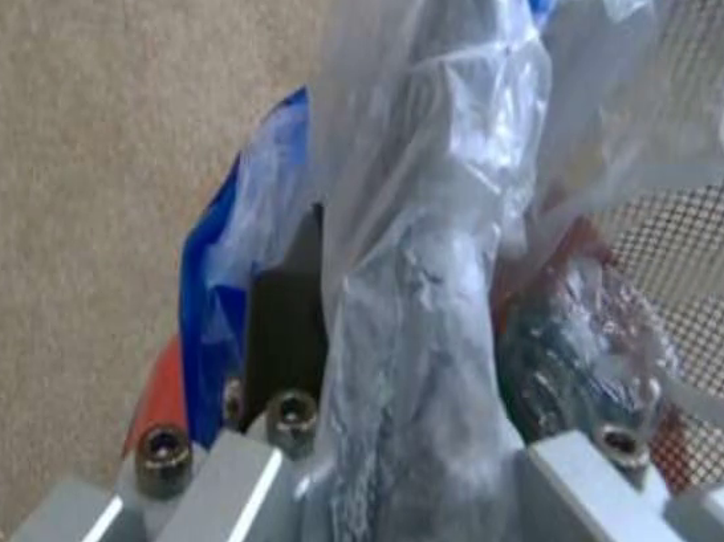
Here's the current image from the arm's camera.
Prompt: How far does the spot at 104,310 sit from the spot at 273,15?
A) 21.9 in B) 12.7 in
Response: B) 12.7 in

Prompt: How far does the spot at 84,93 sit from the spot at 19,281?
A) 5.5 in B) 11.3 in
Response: A) 5.5 in

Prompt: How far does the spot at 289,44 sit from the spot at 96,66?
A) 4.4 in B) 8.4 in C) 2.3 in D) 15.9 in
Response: B) 8.4 in

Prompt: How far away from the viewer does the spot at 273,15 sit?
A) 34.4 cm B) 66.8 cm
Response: B) 66.8 cm

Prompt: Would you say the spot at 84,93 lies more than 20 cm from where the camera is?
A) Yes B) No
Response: A) Yes

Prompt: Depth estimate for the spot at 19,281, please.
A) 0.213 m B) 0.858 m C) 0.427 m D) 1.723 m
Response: C) 0.427 m

